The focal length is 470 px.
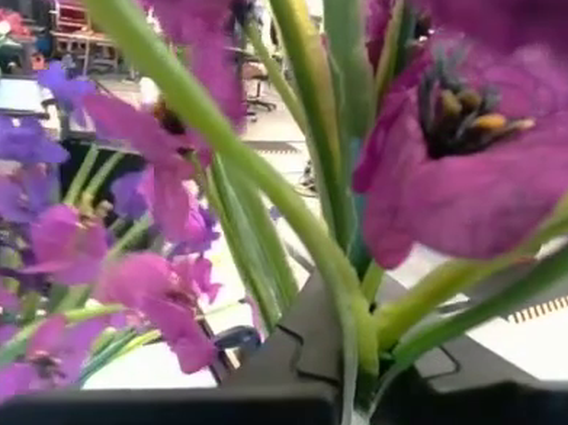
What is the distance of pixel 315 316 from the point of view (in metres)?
0.078

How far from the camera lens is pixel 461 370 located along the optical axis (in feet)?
0.200

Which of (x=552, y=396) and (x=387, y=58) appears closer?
(x=552, y=396)

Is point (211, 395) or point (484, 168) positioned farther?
point (484, 168)

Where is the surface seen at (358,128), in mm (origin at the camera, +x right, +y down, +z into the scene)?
(13, -15, 81)

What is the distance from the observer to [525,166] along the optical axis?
6.0 cm

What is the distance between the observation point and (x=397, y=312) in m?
0.079

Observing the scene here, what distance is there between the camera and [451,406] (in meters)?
0.053

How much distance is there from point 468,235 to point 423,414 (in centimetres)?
2.4

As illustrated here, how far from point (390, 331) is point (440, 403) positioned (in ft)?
0.066

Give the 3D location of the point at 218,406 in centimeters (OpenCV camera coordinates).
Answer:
(-0.5, 1.4, 3.4)

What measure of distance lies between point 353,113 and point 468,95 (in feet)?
0.069

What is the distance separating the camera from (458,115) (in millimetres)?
66

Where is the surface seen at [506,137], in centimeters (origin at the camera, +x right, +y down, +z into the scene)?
(3.0, -1.0, 6.2)

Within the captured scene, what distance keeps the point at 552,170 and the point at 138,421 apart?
55mm

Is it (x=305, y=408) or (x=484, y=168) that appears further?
(x=484, y=168)

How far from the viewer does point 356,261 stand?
3.34 inches

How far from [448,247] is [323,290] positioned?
3.1cm

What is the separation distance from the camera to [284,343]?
0.226 feet

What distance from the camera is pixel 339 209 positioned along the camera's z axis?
0.086 meters

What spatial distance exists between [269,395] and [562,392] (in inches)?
0.88
